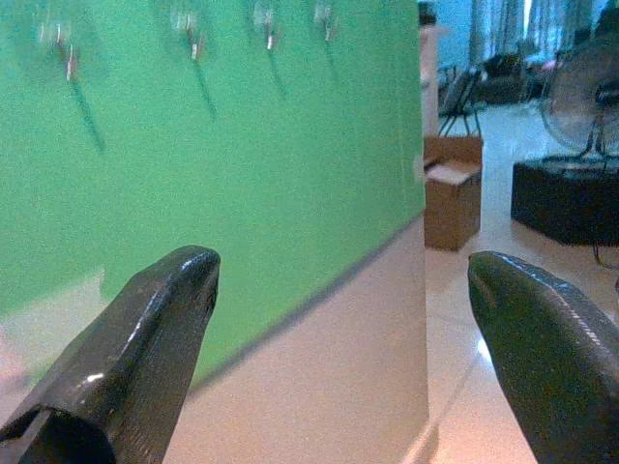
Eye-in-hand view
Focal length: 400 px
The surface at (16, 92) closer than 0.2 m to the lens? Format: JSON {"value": false}
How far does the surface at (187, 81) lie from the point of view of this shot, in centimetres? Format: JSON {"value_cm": 31.9}
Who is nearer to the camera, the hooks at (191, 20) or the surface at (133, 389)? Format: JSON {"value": "surface at (133, 389)"}
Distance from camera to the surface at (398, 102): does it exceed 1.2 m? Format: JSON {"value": false}
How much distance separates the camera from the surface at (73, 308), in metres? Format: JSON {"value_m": 0.282}
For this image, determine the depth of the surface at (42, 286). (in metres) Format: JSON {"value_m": 0.266}
